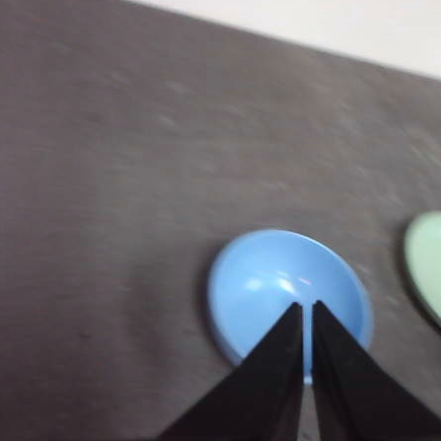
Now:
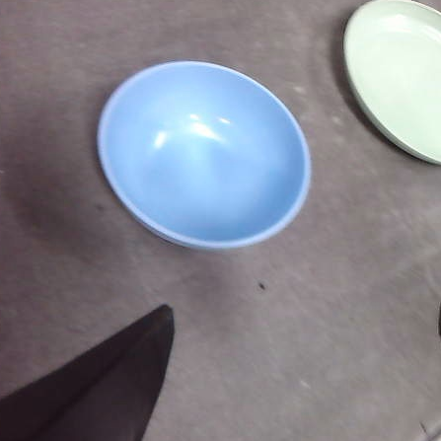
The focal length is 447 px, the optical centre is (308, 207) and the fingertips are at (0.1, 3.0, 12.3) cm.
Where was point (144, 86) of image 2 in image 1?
[254, 243]
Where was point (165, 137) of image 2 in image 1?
[257, 285]
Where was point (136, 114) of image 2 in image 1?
[242, 264]
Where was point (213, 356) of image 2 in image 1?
out of view
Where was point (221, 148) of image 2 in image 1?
[299, 303]
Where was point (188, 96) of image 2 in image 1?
[284, 257]
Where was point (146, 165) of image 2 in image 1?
[237, 304]
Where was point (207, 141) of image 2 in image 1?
[289, 295]
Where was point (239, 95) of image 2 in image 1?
[322, 263]
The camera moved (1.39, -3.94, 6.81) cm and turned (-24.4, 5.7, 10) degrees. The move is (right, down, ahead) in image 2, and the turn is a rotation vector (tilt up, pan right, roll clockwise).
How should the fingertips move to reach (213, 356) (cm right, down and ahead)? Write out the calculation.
Same point in image 1: out of view, so can't triangulate
Estimated depth ~ 29.9 cm
Right of the camera = (x - centre x) * depth / focal length = (213 - 308) * 29.9 / 447 = -6.4 cm
Down from the camera = (y - centre y) * depth / focal length = (356 - 207) * 29.9 / 447 = 10.0 cm
From the fingertips = (right, down, depth) - fingertips = (-6.4, 10.0, 29.9) - (0.1, 3.0, 12.3) = (-6.5, 7.0, 17.6) cm
Between the fingers? no
